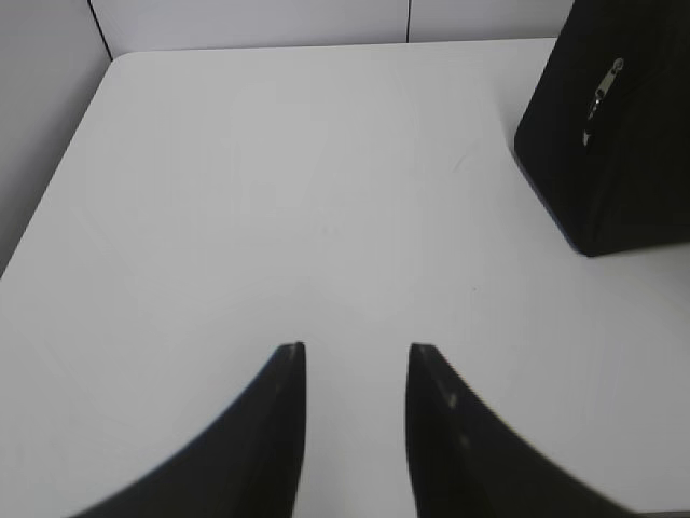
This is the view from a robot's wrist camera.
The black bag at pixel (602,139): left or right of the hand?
Hmm, right.

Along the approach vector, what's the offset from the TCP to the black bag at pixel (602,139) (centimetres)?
That'd be 29.3 centimetres.

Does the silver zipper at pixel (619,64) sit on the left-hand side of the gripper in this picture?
No.

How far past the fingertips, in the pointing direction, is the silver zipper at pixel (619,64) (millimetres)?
The silver zipper at pixel (619,64): 289 millimetres.

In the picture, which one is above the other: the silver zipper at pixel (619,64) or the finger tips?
In the picture, the silver zipper at pixel (619,64) is above the finger tips.

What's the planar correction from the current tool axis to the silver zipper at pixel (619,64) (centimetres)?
Shift 18.4 centimetres right and 5.7 centimetres up.

